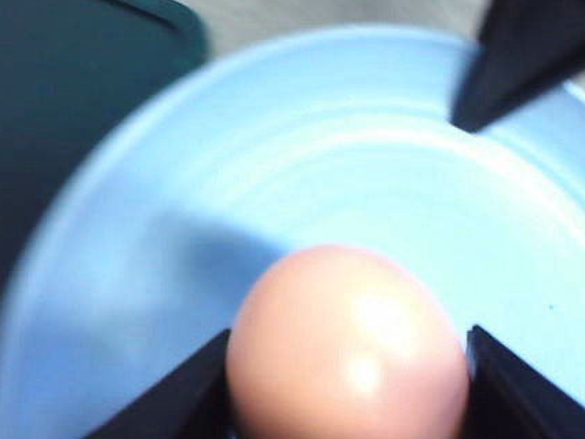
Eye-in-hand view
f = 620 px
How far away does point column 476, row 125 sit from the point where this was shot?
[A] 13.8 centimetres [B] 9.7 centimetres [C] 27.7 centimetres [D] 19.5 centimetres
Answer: D
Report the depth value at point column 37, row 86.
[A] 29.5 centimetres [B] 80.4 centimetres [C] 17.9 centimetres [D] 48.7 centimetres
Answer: A
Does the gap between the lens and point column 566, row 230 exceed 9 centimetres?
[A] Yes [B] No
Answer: A
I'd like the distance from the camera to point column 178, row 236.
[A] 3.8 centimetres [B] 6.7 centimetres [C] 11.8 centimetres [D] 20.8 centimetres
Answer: D
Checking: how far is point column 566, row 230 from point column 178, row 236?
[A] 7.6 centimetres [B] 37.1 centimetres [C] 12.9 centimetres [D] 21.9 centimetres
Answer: C
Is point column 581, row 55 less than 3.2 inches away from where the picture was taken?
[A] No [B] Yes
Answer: A
